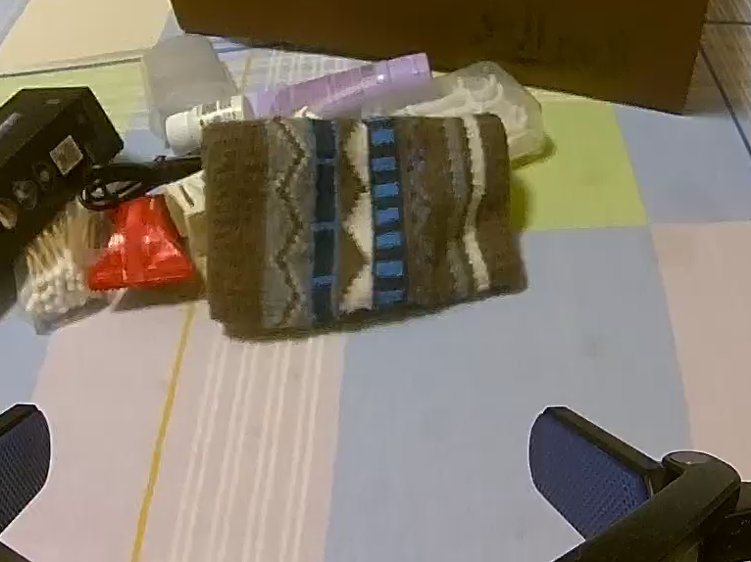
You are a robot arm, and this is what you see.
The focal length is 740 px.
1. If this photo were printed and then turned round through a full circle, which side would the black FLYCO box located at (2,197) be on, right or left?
left
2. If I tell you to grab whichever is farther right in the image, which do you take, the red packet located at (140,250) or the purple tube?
the purple tube
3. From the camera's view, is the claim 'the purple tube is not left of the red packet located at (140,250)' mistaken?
no
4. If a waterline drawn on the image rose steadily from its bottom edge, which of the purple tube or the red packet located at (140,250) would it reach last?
the purple tube
